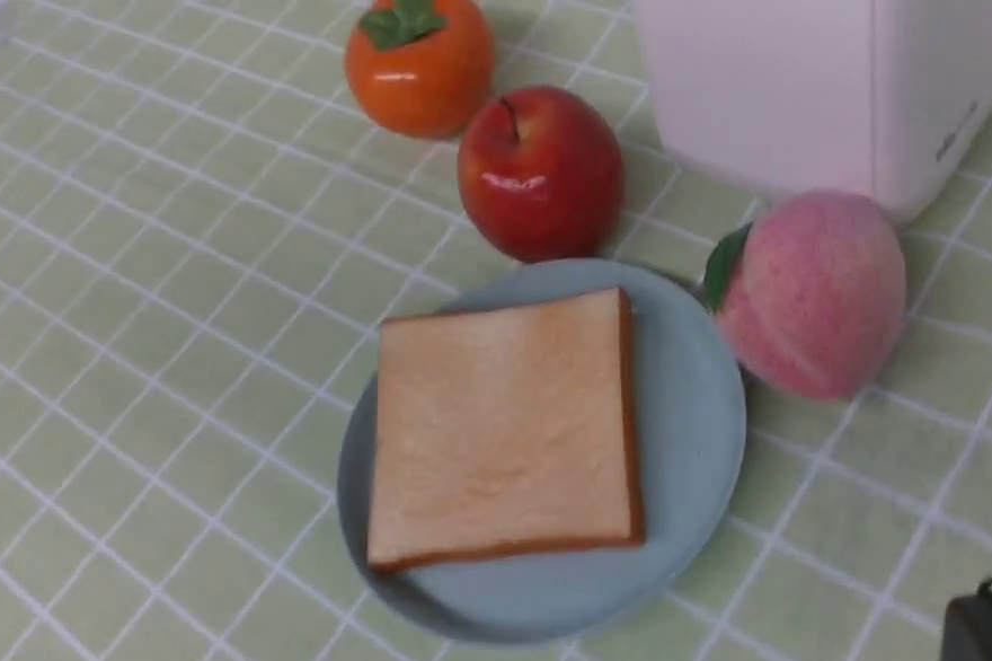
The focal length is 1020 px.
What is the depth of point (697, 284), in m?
0.484
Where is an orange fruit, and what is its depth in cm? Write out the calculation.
Position in the image: (422, 41)
Opposite edges: (344, 69), (493, 69)
Size in the image = 493 - 344 = 149 px
Actual size ≈ 8.1 cm
Depth = focal length · actual size / size in the image = 1020 · 8.1 / 149 = 55.4 cm
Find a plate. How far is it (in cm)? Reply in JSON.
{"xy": [527, 599], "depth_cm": 42.3}
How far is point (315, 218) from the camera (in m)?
0.594
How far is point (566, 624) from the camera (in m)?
0.412
